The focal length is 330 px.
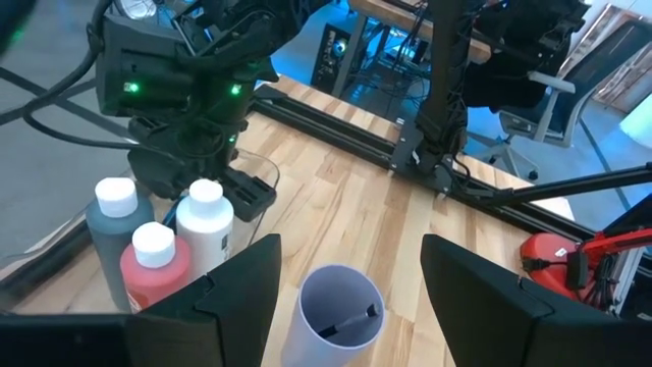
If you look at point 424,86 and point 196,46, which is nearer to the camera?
point 196,46

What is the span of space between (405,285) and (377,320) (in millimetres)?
199

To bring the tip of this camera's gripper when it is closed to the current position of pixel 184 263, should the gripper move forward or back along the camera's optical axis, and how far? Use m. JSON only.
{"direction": "forward", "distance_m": 0.147}

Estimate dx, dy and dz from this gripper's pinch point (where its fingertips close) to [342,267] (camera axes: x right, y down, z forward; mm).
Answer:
(4, 56, 196)

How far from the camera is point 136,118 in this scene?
36.3cm

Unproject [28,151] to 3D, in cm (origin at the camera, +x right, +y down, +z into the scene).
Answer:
(-135.1, -15.9, 147.0)

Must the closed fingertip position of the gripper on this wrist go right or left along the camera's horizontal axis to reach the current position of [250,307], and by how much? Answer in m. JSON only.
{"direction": "left", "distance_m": 0.027}

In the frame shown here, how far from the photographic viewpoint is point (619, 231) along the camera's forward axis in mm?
521

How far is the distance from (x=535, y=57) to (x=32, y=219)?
2.250 m

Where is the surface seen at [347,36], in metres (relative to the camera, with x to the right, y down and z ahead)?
(0.133, -1.010, 2.209)

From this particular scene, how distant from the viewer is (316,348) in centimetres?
26.2

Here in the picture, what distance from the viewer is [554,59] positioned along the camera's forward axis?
154.2cm

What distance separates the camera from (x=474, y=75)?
1.709m

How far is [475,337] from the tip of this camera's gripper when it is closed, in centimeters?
4.4

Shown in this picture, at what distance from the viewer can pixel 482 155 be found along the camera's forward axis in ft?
7.696

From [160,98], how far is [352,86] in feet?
6.824

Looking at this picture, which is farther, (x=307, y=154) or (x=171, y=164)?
(x=307, y=154)

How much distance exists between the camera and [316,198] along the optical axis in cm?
54.6

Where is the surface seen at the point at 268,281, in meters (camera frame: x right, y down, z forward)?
(-0.016, 0.025, 0.086)

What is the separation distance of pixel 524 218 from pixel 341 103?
1.520 ft

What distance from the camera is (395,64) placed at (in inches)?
101.40

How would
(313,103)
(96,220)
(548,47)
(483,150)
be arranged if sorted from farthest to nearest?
(483,150) → (548,47) → (313,103) → (96,220)

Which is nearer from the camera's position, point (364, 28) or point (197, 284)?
point (197, 284)

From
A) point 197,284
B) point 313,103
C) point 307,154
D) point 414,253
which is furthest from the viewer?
point 313,103

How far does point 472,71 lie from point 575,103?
23.48 inches

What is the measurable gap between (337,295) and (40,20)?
2996 mm

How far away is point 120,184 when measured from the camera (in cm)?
26.0
